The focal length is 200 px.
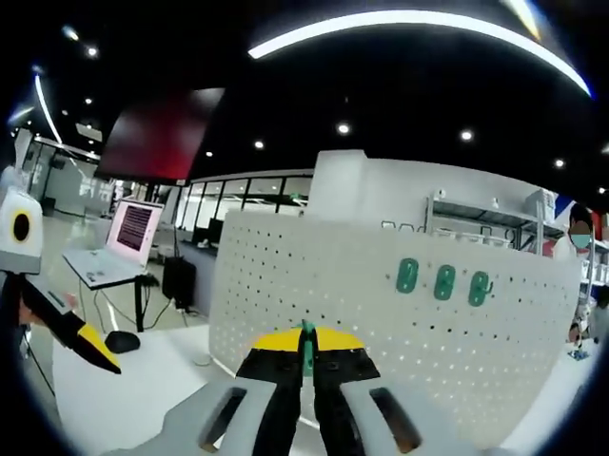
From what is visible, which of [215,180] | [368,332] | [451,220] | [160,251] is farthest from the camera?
[215,180]

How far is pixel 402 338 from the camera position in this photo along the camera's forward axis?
218mm

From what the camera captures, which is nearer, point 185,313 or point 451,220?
point 185,313

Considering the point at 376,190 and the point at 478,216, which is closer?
the point at 478,216

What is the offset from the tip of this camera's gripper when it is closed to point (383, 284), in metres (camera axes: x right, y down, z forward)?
(0.087, 0.009, 0.116)

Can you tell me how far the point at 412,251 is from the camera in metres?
0.231

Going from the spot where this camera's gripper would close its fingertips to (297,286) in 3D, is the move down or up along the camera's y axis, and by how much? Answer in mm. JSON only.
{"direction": "down", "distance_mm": 24}

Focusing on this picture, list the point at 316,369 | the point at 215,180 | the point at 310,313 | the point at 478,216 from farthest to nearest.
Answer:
the point at 215,180
the point at 478,216
the point at 310,313
the point at 316,369

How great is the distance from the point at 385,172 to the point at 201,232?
2760 mm

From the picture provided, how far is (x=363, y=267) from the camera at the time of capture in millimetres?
260

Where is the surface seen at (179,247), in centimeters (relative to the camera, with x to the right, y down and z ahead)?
(-185.1, 17.7, 248.2)

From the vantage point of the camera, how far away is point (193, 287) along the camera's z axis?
220.3 centimetres

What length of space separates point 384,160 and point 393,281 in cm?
291.7

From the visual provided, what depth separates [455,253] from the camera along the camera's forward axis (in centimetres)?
20.2

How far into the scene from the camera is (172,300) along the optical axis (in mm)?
2037

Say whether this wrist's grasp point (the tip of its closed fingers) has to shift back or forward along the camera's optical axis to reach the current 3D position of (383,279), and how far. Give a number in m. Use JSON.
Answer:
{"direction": "forward", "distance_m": 0.116}

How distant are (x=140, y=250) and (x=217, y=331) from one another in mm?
437

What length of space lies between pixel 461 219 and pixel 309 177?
109.68 inches

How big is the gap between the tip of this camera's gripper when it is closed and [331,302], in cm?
15.4

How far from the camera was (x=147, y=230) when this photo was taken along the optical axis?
545 millimetres

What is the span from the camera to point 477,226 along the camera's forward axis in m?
1.931

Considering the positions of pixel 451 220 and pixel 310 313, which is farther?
pixel 451 220

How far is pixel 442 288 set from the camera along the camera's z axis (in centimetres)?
20.3

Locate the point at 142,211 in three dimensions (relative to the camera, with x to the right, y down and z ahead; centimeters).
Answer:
(-62.4, -9.0, 56.6)

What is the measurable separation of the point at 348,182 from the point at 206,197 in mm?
4538

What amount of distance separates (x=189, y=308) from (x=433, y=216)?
3.353 m

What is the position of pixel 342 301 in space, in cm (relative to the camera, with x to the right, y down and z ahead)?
(4.8, 9.3, 26.7)
